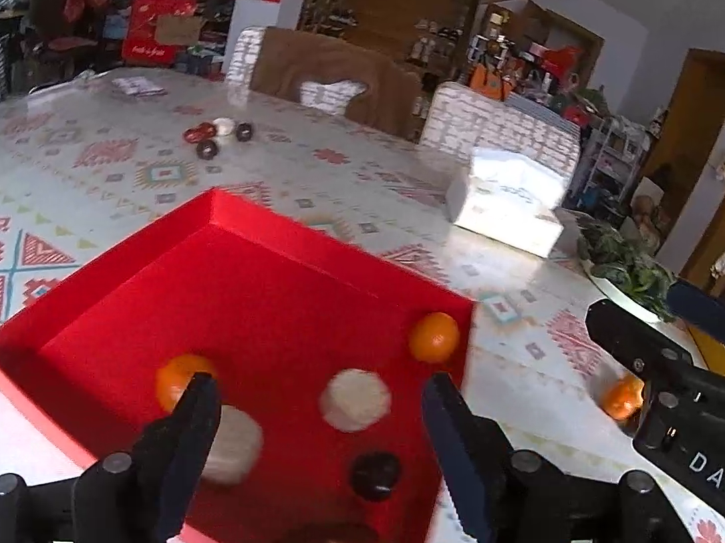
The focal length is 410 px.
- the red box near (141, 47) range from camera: 225.5 centimeters
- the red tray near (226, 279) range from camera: 29.5 centimeters
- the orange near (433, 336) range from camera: 26.0 centimeters
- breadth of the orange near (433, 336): 3.7 centimeters
